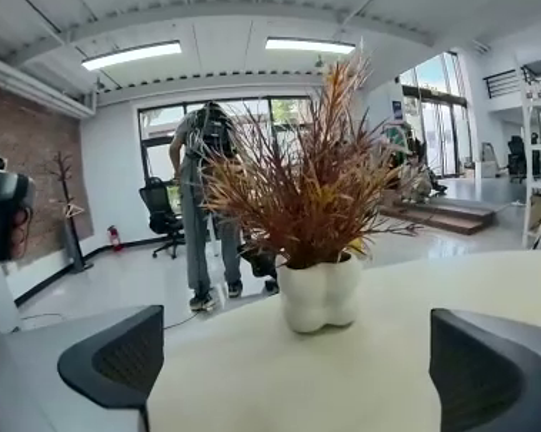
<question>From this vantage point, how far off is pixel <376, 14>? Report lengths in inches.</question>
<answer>74.7 in</answer>
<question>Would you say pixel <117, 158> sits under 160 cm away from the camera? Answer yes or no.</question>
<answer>No</answer>
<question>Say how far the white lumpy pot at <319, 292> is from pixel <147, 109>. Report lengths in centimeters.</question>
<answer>476.7 cm</answer>
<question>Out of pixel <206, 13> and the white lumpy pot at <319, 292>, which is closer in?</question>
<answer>The white lumpy pot at <319, 292></answer>
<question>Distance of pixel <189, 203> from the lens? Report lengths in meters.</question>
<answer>1.573 m</answer>
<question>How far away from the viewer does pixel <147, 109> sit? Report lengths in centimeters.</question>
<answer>367.0 cm</answer>
